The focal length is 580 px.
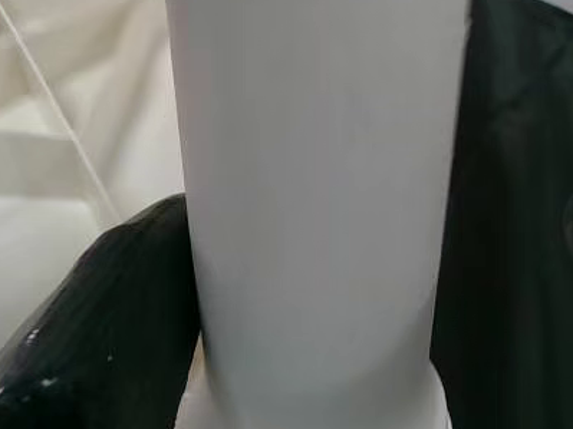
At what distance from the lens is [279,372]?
7.8 centimetres

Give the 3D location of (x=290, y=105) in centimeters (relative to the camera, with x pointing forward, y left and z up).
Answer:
(6.2, 0.0, 1.2)

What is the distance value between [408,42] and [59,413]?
0.051 meters

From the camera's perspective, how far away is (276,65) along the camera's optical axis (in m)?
0.060

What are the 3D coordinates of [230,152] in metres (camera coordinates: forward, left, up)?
(0.067, 0.006, 0.007)

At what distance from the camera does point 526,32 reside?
0.476 m

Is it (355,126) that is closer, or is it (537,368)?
(355,126)

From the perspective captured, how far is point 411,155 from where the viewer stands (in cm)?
6.7

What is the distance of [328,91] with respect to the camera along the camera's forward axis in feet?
0.199

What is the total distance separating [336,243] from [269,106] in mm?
18

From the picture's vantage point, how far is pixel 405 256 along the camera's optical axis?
0.073 metres

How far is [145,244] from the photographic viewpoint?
7.9 centimetres

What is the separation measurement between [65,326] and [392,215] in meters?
0.038

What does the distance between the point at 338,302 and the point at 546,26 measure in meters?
0.490

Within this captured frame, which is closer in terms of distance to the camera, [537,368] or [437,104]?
[437,104]

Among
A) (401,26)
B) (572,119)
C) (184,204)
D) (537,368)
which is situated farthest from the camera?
(572,119)

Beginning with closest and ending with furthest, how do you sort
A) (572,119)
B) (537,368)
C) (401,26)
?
(401,26) < (537,368) < (572,119)

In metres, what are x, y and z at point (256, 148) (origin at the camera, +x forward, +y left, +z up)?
(0.065, 0.003, 0.007)

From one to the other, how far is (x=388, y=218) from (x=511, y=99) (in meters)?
0.431

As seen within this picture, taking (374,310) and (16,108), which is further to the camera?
(16,108)

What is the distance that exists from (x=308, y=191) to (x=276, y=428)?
0.118ft

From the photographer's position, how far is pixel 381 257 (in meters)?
0.071

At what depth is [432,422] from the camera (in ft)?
0.288
